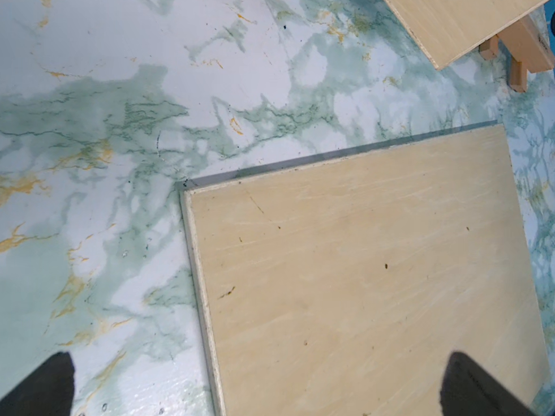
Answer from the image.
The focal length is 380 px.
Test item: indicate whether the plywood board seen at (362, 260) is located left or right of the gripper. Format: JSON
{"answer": "right"}
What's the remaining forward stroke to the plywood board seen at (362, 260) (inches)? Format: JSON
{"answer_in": 6.7}
